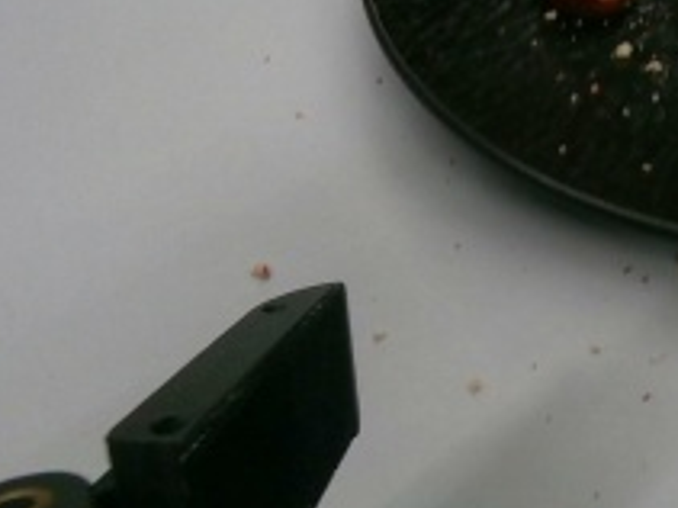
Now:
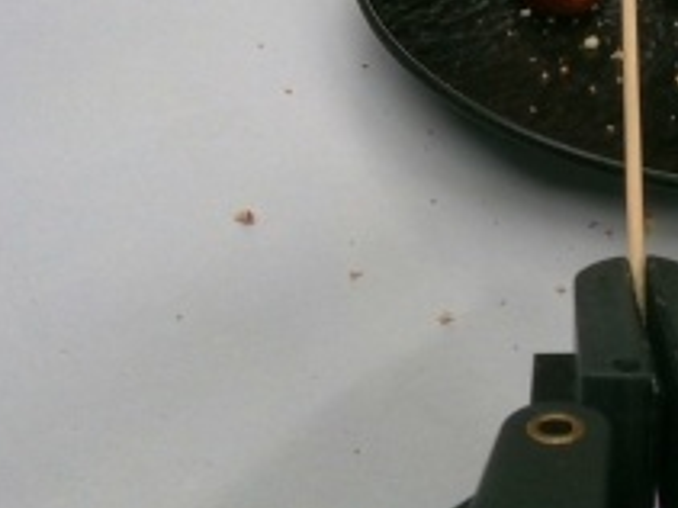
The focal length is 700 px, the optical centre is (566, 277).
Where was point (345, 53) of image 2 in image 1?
[357, 65]
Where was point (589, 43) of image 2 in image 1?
[621, 50]
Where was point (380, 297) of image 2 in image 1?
[406, 363]
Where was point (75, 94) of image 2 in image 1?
[75, 126]
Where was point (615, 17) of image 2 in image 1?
[649, 16]
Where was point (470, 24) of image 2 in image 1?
[491, 35]
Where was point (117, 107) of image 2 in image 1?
[119, 141]
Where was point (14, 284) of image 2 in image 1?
[29, 357]
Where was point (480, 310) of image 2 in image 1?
[510, 375]
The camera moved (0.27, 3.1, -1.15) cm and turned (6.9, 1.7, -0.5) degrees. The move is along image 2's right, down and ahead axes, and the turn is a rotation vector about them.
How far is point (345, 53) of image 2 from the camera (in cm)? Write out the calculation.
Same point in image 1: (357, 65)
Lens distortion: small
Without the rotation = (357, 65) rotated by (-6.9, -1.7, 0.5) degrees = (342, 151)
Shift in y = 151 - 53 = 98 px
Pixels from centre = 151 - 277 = -126 px
Depth = (focal length × move down - pixels from centre × move ahead) / shift = (700 × 3.1 - (-126) × (-1.15)) / 98 = (2170 - 144.9) / 98 = 2025.1 / 98 = 20.7 cm
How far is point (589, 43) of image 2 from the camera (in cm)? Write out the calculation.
Same point in image 1: (621, 50)
Lens distortion: small
Without the rotation = (621, 50) rotated by (-6.9, -1.7, 0.5) degrees = (600, 141)
Shift in y = 141 - 43 = 98 px
Pixels from centre = 141 - 277 = -136 px
Depth = (focal length × move down - pixels from centre × move ahead) / shift = (700 × 3.1 - (-136) × (-1.15)) / 98 = (2170 - 156.4) / 98 = 2013.6 / 98 = 20.5 cm
